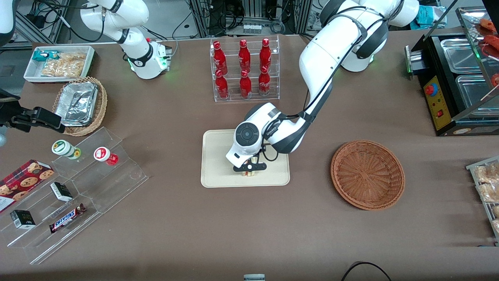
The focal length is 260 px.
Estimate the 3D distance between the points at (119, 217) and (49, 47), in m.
0.999
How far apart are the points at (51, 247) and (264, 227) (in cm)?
83.7
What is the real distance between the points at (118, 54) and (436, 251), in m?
1.697
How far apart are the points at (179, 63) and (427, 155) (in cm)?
123.9
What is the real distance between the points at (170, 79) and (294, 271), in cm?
103.9
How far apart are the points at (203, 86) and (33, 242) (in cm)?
95.8
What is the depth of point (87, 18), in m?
0.960
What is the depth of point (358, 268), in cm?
93.5
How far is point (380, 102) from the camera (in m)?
1.200
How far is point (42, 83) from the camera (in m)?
1.315
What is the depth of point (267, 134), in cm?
77.0
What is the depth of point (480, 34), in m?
0.987
